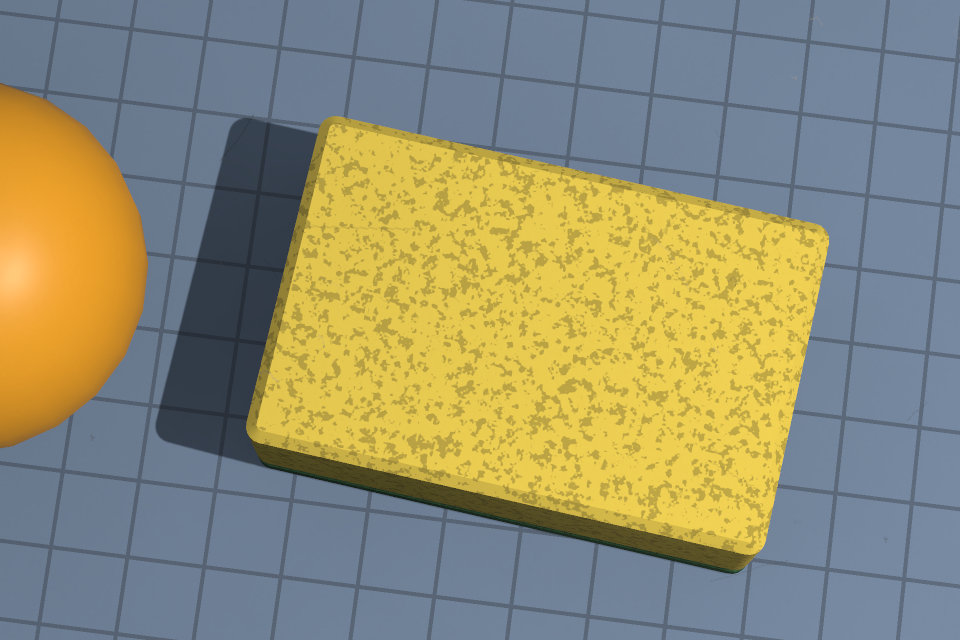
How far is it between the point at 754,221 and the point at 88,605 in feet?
0.475

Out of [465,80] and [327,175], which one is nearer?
[327,175]

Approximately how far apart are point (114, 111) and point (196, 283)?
0.038 metres

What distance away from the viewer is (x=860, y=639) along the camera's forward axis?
22.27 inches

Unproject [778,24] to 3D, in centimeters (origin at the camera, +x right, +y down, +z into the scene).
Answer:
(5.8, -5.8, 58.8)

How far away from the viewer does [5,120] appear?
0.526 metres

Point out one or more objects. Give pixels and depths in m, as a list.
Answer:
- sponge (537, 345): 0.538 m

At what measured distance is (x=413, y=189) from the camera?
543 millimetres

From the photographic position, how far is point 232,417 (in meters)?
0.572

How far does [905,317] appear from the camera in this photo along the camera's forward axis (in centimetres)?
57.7

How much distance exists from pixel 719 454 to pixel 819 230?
0.045 m

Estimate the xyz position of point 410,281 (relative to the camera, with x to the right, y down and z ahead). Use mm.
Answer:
(-13, -7, 540)

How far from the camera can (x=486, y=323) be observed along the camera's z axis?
539 mm

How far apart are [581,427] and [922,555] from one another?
0.078 metres

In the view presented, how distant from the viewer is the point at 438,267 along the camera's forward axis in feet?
1.773

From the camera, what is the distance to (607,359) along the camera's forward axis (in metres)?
0.538
